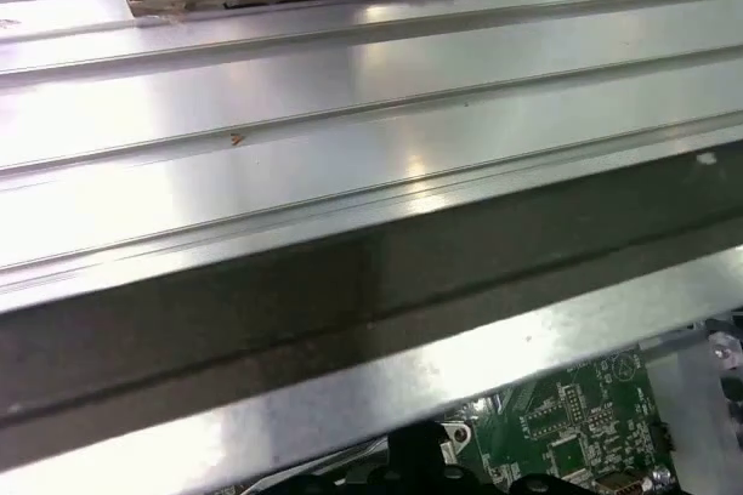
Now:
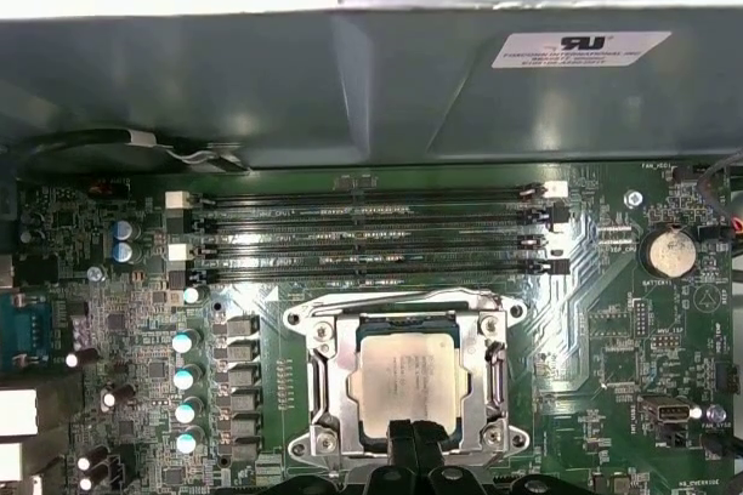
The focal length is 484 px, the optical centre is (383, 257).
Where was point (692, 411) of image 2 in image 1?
[644, 485]
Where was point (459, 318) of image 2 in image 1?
hidden
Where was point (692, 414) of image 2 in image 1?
[644, 487]
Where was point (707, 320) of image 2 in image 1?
[629, 388]
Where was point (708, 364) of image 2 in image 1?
[641, 428]
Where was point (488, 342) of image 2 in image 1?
hidden
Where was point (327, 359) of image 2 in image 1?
out of view
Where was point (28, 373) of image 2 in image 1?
out of view
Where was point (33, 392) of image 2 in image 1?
out of view
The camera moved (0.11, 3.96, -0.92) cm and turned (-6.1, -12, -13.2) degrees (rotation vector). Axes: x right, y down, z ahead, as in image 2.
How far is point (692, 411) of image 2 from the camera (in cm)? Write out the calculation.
Match in image 1: (644, 485)
Lens distortion: small
Without the rotation = (644, 485) rotated by (6.1, 12, 13.2) degrees = (711, 519)
Parallax in y = 519 - 411 = 108 px
Pixels from centre = 519 - 257 = 262 px
Depth = (focal length * move down - pixels from centre * move ahead) / parallax = (484 * 3.96 - 262 * (-0.92)) / 108 = (1916.64 - (-241.04)) / 108 = 2157.68 / 108 = 20.0 cm
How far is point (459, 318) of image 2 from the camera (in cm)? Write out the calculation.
Match in image 1: hidden, so can't triangulate
Depth ≈ 19.9 cm
